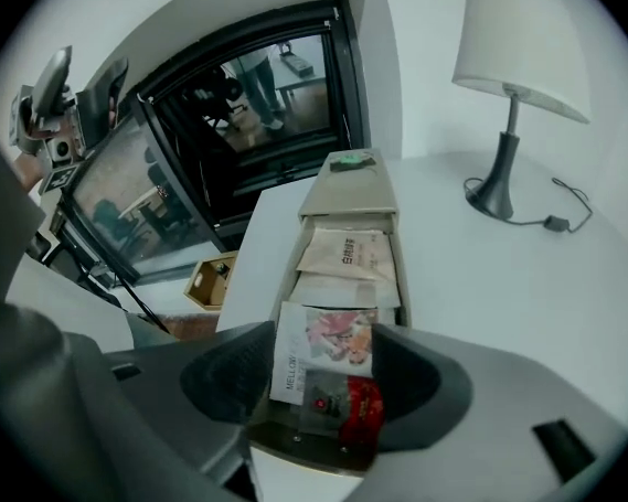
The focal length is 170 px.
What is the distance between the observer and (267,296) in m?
0.208

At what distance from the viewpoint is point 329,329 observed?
0.402 ft

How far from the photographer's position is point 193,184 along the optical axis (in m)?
0.739

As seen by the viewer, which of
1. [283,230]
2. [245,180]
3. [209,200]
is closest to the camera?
[283,230]

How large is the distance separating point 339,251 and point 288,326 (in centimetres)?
9.3

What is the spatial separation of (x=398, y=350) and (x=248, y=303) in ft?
0.616

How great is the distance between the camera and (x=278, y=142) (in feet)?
3.864

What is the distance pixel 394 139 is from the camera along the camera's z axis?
1.351 feet

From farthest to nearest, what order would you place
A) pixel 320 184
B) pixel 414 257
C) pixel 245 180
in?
pixel 245 180
pixel 320 184
pixel 414 257

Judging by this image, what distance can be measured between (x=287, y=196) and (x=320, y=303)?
313 mm

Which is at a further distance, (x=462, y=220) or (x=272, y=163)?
(x=272, y=163)

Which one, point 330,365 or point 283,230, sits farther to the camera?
point 283,230

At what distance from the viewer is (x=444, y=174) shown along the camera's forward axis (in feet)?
1.010

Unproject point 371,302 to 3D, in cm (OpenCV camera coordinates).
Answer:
(4.7, 4.4, 13.1)

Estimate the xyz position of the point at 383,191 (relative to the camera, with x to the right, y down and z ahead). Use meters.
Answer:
(0.085, -0.073, 0.186)

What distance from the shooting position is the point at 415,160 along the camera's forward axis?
386 millimetres

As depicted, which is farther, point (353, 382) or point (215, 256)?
point (215, 256)

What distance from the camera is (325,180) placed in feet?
0.808

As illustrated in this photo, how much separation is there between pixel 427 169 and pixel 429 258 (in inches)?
11.81

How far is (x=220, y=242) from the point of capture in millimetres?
975

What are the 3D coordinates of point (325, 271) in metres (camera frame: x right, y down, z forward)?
(0.011, 0.021, 0.162)

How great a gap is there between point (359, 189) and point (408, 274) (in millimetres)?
124

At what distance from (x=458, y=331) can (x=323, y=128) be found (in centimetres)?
141.9
